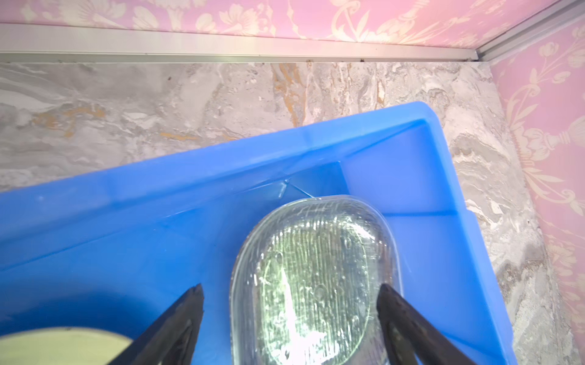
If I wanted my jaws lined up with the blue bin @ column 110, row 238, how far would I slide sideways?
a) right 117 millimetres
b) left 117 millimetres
b
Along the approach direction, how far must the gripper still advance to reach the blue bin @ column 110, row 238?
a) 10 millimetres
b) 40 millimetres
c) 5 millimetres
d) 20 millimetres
b
